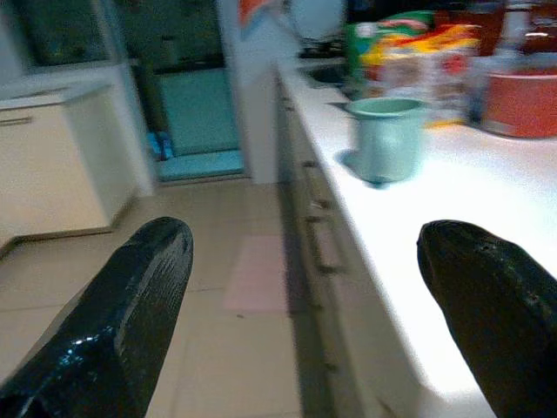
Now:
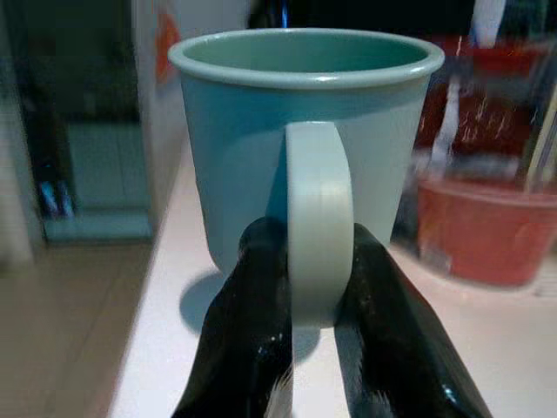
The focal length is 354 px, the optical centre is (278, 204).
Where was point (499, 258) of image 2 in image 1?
[542, 119]
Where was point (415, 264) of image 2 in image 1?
[485, 133]
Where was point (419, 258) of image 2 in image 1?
[488, 130]
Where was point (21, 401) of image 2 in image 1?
hidden
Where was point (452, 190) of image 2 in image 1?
[510, 79]
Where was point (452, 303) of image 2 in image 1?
[507, 146]
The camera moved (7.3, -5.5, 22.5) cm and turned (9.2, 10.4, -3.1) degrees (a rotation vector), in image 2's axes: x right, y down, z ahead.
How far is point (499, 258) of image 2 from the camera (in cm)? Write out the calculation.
Match in image 1: (542, 119)
Lens distortion: small
Without the rotation = (542, 119) rotated by (-9.2, -10.4, 3.1) degrees = (451, 194)
Parallax in y = 194 − 258 = -64 px
Pixels from centre = 194 − 204 = -10 px
Depth = (focal length × move down − pixels from centre × move ahead) / parallax = (354 × (-5.5) − (-10) × 22.5) / (-64) = (-1947 − (-225)) / (-64) = -1722 / (-64) = 26.9 cm
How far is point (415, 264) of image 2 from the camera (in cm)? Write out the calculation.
Match in image 1: (485, 133)
Lens distortion: small
Without the rotation = (485, 133) rotated by (-9.2, -10.4, 3.1) degrees = (405, 203)
Parallax in y = 203 − 264 = -61 px
Pixels from centre = 203 − 204 = -1 px
Depth = (focal length × move down − pixels from centre × move ahead) / parallax = (354 × (-5.5) − (-1) × 22.5) / (-61) = (-1947 − (-22.5)) / (-61) = -1924.5 / (-61) = 31.5 cm
